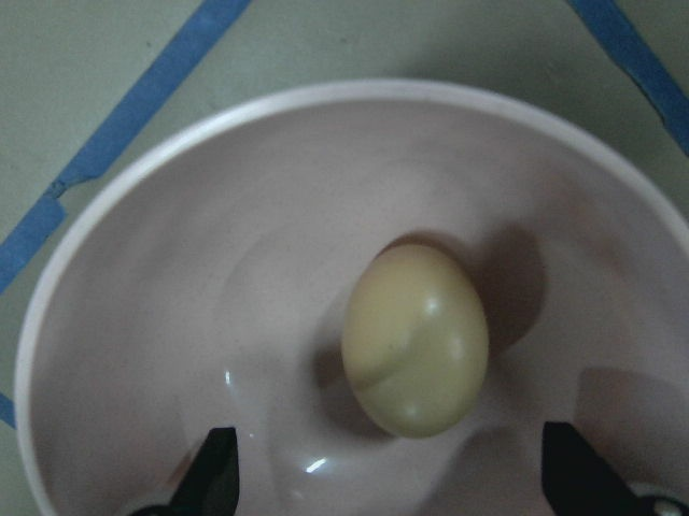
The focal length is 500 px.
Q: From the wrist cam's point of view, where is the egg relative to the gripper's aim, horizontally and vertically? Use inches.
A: 0.2 in right, 1.6 in up.
